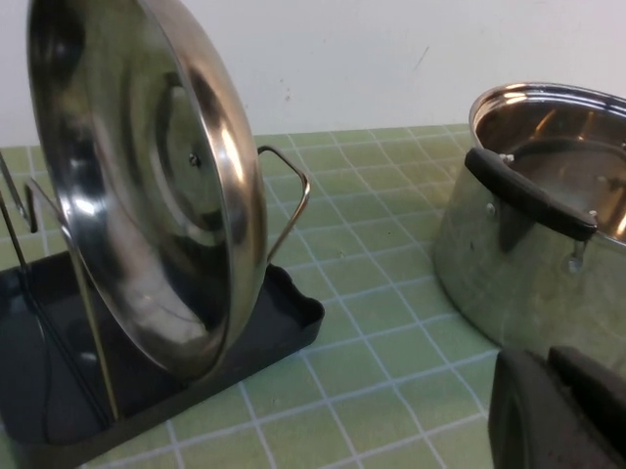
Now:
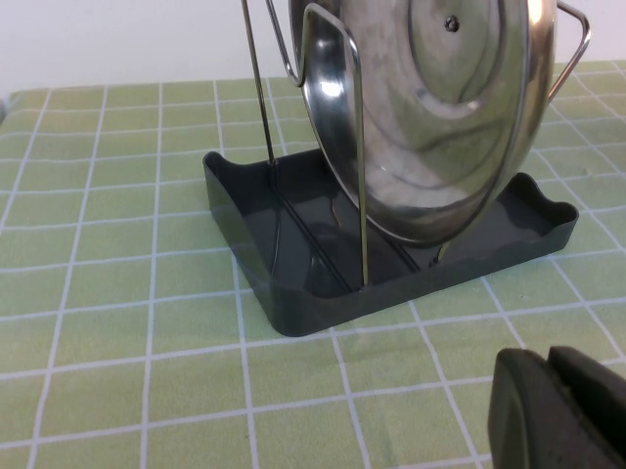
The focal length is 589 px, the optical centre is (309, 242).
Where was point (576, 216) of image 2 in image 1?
[322, 314]
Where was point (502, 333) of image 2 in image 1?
[253, 445]
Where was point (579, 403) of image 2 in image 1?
on the gripper
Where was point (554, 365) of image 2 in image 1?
on the gripper
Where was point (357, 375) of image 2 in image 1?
out of view
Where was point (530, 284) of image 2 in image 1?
[282, 385]
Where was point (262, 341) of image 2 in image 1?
out of view
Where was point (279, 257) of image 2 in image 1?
[31, 380]
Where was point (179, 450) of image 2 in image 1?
out of view
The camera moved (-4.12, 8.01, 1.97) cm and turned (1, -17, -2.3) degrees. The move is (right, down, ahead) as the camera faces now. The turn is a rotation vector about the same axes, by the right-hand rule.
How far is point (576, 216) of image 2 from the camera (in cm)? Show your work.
In image 1: (322, 314)
Lens distortion: small
Without the rotation = (322, 314) rotated by (-1, 17, 2.3) degrees = (500, 333)
Parallax in y = 333 - 216 = 117 px
Pixels from centre = 333 - 242 = 91 px
Depth = (focal length * move down - pixels from centre * move ahead) / parallax = (589 * 8.01 - 91 * 1.97) / 117 = (4717.89 - 179.27) / 117 = 4538.62 / 117 = 38.8 cm
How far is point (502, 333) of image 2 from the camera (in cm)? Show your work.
In image 1: (253, 445)
Lens distortion: small
Without the rotation = (253, 445) rotated by (-1, 17, 2.3) degrees = (421, 461)
Parallax in y = 461 - 333 = 128 px
Pixels from centre = 461 - 242 = 219 px
Depth = (focal length * move down - pixels from centre * move ahead) / parallax = (589 * 8.01 - 219 * 1.97) / 128 = (4717.89 - 431.43) / 128 = 4286.46 / 128 = 33.5 cm
